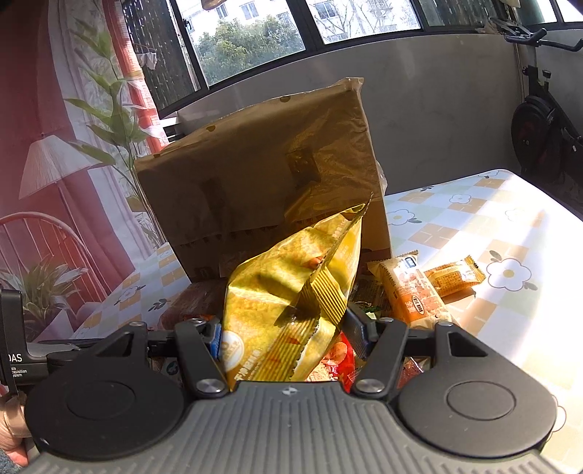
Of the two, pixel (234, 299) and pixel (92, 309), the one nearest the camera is pixel (234, 299).
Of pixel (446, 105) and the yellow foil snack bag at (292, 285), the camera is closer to the yellow foil snack bag at (292, 285).
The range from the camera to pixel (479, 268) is 0.240 meters.
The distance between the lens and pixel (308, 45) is 1.321 meters.
